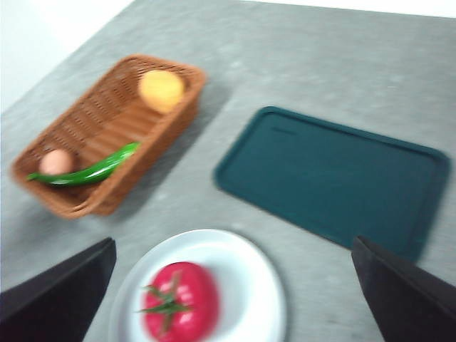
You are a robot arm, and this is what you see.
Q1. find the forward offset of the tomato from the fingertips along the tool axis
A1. 13.3 cm

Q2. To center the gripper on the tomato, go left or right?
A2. Left

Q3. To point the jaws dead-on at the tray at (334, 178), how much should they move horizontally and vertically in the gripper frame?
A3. Right 12.6 cm; down 8.3 cm

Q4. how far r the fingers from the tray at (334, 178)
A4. 30.7 cm

